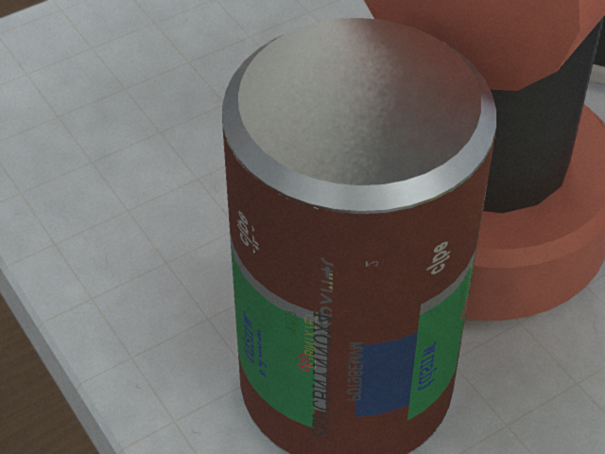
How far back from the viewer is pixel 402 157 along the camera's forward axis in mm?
283

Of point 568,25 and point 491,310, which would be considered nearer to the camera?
point 568,25

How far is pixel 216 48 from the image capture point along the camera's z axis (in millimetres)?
492

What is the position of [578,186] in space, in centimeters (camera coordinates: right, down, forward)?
(8.8, -1.3, 39.6)

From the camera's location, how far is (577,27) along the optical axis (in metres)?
0.30

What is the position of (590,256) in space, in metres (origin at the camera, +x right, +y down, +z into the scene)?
(0.091, 0.009, 0.394)

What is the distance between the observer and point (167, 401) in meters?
0.38

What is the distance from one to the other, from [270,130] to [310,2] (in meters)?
0.23

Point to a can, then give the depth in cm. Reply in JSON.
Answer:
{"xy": [354, 231], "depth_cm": 28.3}

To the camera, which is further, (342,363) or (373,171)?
(342,363)

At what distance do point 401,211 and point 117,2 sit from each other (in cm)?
26.6

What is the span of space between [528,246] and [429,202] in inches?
4.21

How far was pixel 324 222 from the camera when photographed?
0.28m

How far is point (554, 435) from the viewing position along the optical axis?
1.235 ft

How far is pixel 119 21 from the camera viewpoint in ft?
1.65

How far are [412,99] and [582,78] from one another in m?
0.09

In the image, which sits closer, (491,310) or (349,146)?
(349,146)

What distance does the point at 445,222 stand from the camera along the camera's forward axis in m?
0.29
